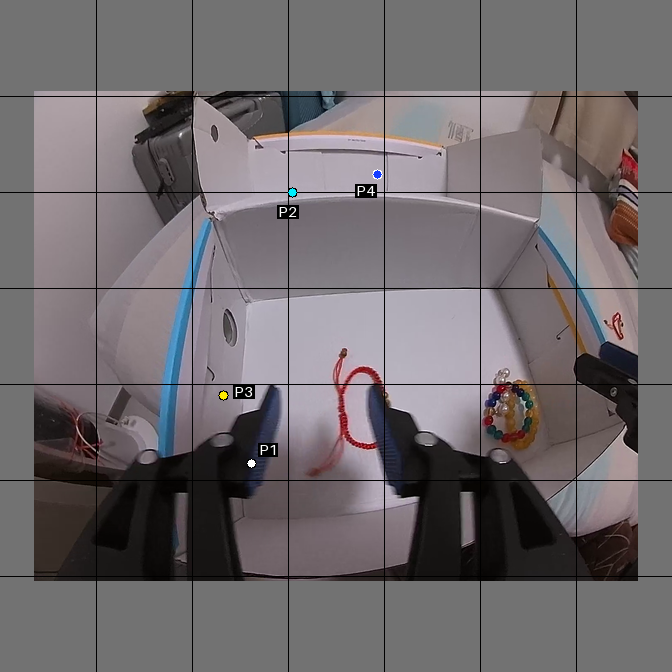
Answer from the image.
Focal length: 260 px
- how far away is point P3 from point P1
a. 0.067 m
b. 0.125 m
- b
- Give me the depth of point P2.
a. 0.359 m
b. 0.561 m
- a
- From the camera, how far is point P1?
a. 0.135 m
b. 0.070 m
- b
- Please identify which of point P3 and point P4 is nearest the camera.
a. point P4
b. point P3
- b
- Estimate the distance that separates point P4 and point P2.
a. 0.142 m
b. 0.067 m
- a
